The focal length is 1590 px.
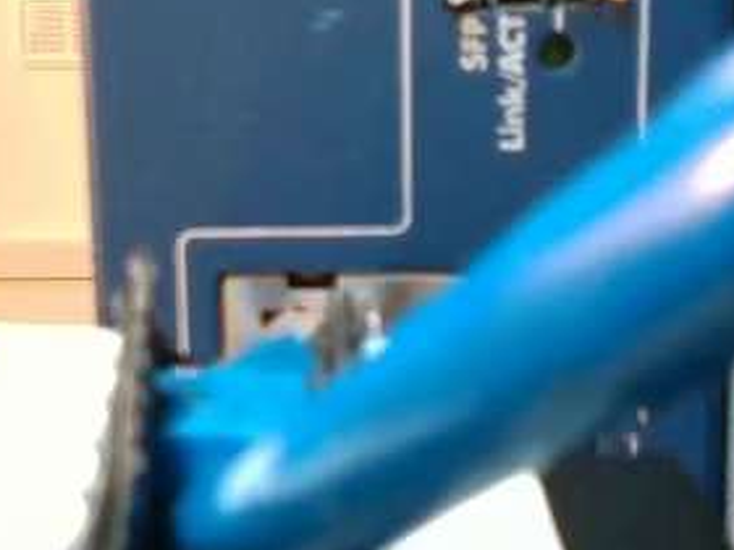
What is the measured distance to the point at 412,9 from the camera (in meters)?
0.110

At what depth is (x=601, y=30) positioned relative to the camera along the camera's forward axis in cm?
11.0

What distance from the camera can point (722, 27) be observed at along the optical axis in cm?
11.0

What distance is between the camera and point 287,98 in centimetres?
11.1

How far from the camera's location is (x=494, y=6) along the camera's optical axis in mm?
110

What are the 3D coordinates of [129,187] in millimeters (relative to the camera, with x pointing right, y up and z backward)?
(-17, 6, -113)

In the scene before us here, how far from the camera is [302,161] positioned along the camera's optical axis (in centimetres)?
11.2

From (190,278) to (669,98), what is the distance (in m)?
0.035

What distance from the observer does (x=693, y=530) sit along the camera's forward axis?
0.296ft

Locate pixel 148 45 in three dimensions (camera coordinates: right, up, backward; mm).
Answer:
(-15, 16, -111)

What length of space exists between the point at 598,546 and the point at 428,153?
0.035 metres

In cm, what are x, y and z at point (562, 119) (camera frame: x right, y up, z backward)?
(1.3, 1.1, -11.1)

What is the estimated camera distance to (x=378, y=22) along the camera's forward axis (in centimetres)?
11.0

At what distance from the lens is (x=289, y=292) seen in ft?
0.373
